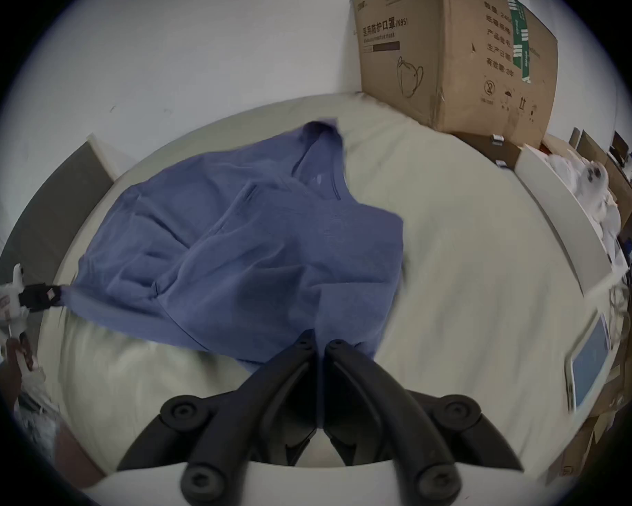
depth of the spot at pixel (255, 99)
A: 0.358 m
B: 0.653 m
B
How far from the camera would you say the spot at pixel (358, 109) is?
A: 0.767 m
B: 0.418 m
B
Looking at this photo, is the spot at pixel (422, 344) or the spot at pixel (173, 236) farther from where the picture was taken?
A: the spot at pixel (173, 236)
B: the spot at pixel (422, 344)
A
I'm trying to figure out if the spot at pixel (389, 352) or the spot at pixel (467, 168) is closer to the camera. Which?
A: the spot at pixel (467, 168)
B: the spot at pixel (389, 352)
B
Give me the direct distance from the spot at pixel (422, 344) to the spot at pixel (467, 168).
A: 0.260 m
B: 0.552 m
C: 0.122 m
A
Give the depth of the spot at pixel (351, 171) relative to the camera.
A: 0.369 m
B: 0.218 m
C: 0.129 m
B
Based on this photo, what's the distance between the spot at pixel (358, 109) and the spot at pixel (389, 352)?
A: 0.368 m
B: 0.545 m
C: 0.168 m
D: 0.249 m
B
